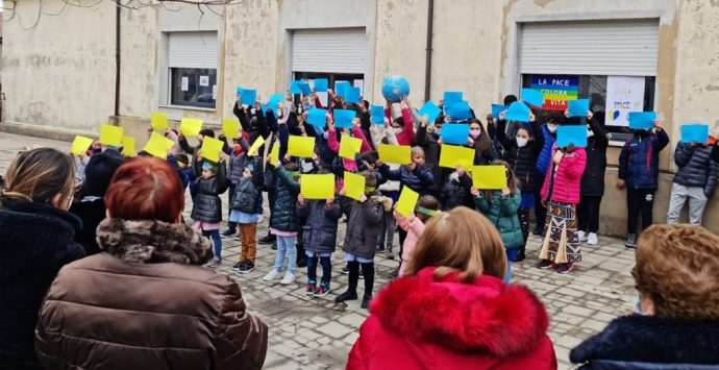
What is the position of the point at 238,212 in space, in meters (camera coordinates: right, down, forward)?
(-1.31, 0.29, 7.55)

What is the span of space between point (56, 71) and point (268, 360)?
17.4m

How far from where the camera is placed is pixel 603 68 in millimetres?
10227

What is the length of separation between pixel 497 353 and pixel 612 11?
897 centimetres

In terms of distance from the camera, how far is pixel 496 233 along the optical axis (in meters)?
2.47

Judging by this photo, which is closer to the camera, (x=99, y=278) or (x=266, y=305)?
(x=99, y=278)

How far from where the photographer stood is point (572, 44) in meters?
10.5

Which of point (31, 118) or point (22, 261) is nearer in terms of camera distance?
point (22, 261)

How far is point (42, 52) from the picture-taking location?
20.4 m

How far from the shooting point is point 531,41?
11.0m

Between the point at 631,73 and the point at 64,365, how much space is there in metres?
9.31

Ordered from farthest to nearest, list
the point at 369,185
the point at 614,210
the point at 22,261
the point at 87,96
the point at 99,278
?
the point at 87,96 > the point at 614,210 > the point at 369,185 > the point at 22,261 > the point at 99,278

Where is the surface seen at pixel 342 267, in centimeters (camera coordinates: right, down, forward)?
(-19, 93, 789)

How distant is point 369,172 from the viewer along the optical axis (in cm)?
659

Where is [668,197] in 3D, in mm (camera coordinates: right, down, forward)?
(4211, 170, 9539)

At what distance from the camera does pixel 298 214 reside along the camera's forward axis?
6.89 metres

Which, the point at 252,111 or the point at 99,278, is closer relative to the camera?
the point at 99,278

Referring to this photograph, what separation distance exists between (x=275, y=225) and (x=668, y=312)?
535 cm

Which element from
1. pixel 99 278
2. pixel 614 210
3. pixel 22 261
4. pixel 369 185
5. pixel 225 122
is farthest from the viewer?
pixel 614 210

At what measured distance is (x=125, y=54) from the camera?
1788 cm

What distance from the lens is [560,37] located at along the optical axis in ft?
34.9

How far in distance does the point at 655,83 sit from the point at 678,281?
8345 millimetres

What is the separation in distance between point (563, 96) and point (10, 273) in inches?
369
